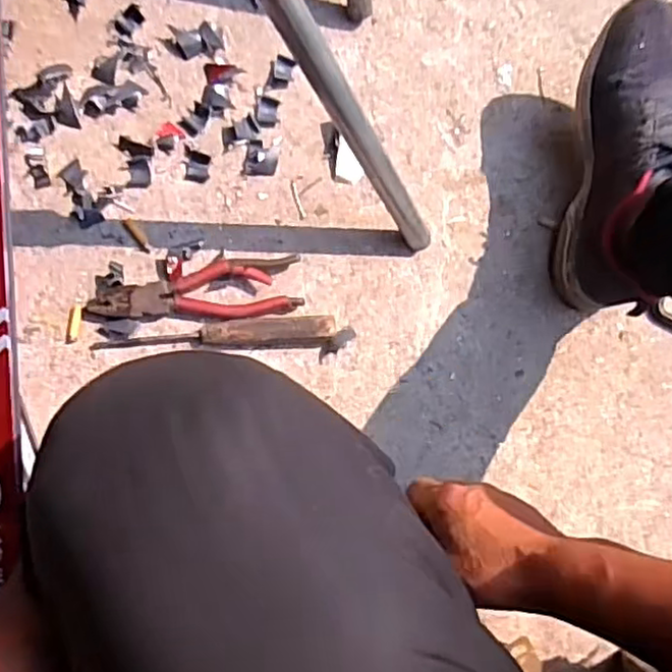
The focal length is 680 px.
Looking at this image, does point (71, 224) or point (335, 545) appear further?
point (71, 224)

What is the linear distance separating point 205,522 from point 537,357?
0.55 m

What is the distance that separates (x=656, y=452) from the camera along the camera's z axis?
2.320 ft

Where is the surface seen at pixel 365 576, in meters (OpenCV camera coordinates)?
(0.010, 0.080, 0.228)

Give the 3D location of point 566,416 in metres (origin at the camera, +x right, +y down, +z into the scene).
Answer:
(0.235, 0.082, 0.697)

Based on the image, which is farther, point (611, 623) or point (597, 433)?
point (597, 433)

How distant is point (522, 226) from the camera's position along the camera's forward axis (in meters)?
0.69

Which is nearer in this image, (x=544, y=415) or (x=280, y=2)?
(x=280, y=2)

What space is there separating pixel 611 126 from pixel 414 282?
0.23m

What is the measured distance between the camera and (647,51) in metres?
0.59

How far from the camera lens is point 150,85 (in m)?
0.66

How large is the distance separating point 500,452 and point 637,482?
150mm

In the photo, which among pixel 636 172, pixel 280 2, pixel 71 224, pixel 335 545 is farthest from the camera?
pixel 71 224

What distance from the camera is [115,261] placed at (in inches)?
24.96

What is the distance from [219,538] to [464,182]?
55.7 centimetres

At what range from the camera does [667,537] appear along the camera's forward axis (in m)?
0.70

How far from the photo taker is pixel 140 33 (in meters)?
0.66

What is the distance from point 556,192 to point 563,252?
0.07m

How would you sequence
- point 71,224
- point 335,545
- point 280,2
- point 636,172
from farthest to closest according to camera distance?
1. point 71,224
2. point 636,172
3. point 280,2
4. point 335,545

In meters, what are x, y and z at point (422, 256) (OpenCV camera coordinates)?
(0.086, -0.080, 0.682)

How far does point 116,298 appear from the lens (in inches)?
24.89

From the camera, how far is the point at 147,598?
20.0 centimetres

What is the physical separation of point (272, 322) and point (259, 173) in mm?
147
